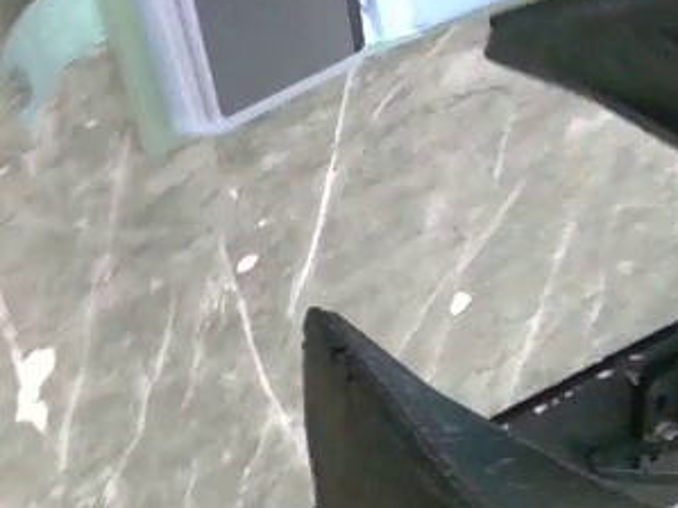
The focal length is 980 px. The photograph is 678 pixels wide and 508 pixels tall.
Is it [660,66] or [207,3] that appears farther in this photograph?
[207,3]

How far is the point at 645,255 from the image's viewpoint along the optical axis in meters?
0.462

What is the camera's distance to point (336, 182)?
1.136 feet

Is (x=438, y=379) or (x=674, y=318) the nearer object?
(x=438, y=379)

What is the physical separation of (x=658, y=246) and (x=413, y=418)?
1.269ft

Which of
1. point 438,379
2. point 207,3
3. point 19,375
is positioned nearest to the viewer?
point 207,3

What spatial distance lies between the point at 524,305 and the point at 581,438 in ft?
0.338

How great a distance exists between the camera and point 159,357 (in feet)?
1.110

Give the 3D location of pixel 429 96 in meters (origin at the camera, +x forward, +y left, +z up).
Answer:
(0.352, -0.030, 0.055)

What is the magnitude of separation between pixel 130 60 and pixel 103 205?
47 millimetres

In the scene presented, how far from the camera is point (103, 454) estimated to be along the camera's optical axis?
13.58 inches

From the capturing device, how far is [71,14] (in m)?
0.263

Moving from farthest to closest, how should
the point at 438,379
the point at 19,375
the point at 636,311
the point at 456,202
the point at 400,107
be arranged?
the point at 636,311 > the point at 438,379 > the point at 456,202 > the point at 400,107 > the point at 19,375

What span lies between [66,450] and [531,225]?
203mm

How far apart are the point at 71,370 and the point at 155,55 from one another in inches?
4.45

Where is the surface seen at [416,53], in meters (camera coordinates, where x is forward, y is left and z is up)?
(0.339, -0.025, 0.068)

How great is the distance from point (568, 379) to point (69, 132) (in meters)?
0.288

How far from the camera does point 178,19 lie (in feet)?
0.866

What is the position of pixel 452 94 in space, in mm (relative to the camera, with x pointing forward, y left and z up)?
(356, -38, 57)

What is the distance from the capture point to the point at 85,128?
282 millimetres

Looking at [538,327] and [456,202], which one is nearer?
[456,202]

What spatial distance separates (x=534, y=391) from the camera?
466mm

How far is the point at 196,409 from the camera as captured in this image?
36.0cm
